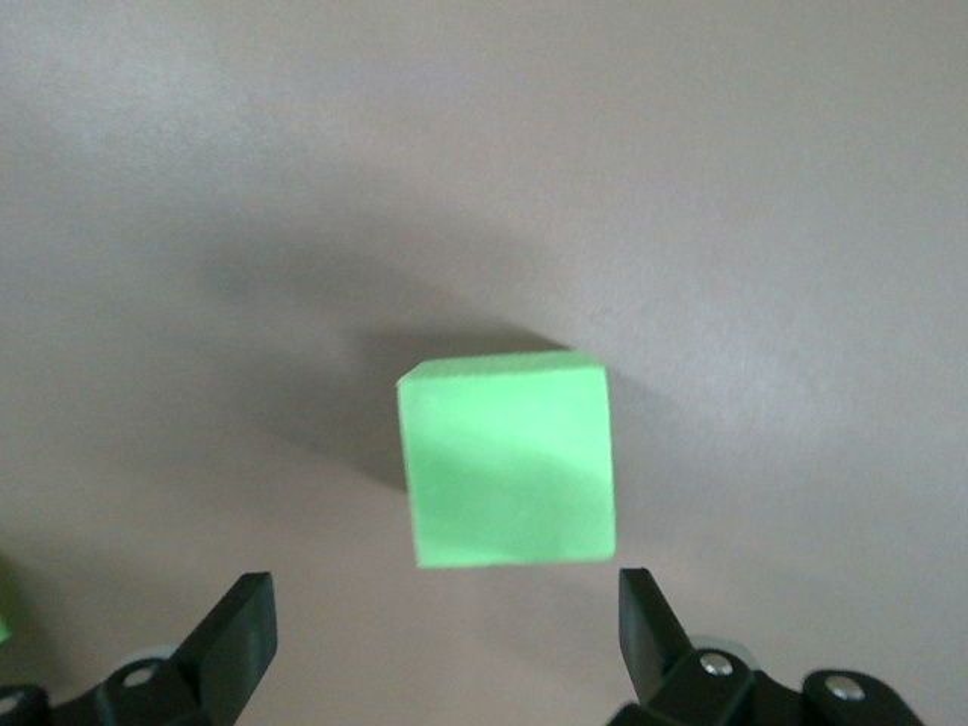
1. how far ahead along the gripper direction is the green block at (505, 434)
It's 0.5 inches.
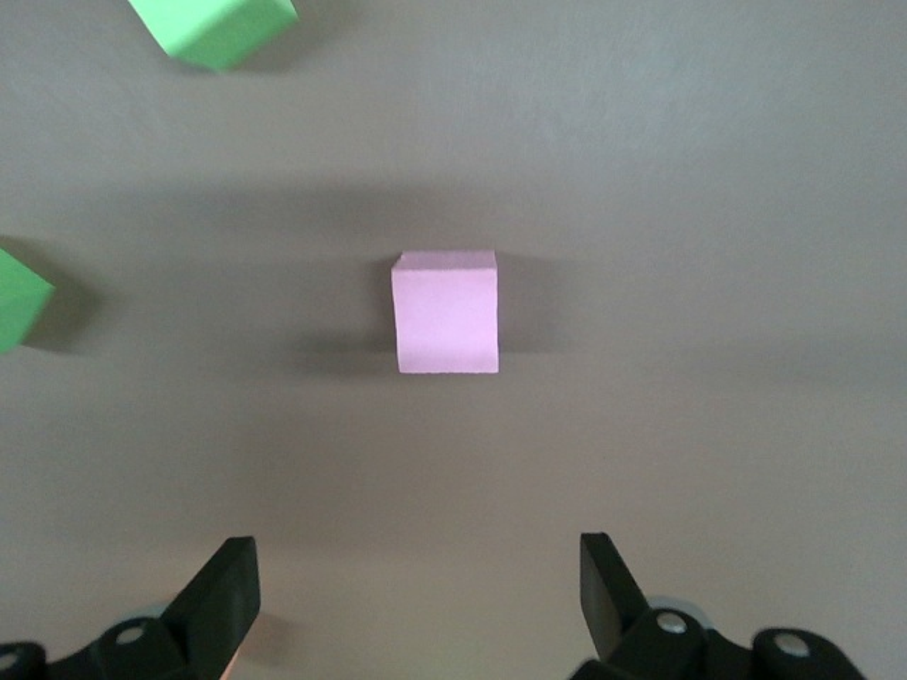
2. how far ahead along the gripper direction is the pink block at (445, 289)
It's 6.1 inches.
